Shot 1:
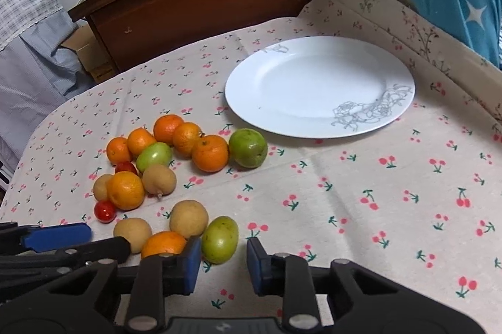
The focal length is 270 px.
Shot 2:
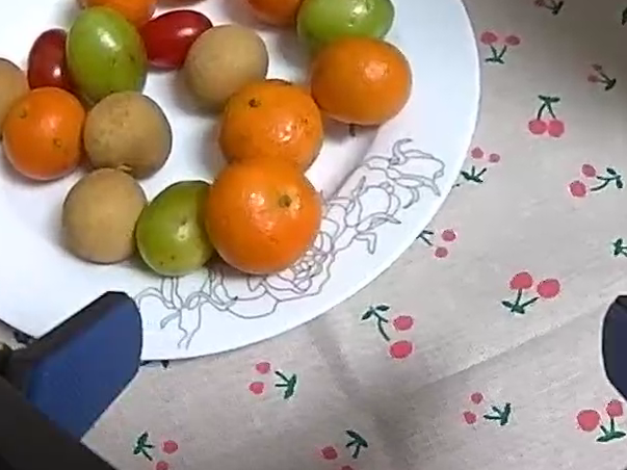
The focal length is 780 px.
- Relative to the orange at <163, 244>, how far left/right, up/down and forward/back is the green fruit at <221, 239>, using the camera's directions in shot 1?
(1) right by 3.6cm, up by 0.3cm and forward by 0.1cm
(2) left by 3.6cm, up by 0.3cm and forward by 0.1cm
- (1)
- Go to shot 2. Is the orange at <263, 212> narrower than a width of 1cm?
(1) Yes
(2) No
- (2)
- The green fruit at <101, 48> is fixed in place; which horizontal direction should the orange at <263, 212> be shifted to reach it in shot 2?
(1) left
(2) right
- (1)
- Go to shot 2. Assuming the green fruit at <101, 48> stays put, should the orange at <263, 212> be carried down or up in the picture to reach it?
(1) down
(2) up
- (2)
